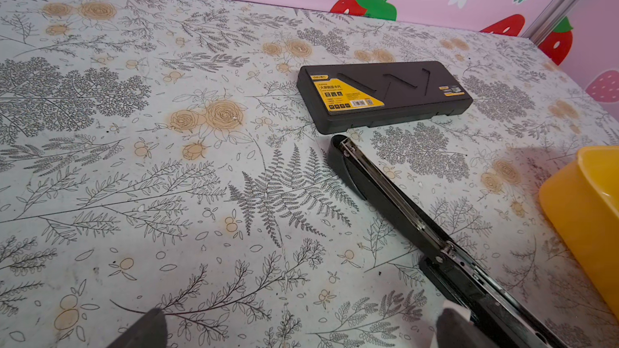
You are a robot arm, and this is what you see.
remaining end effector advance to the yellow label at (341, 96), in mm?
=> 266 mm
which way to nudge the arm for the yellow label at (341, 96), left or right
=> Right
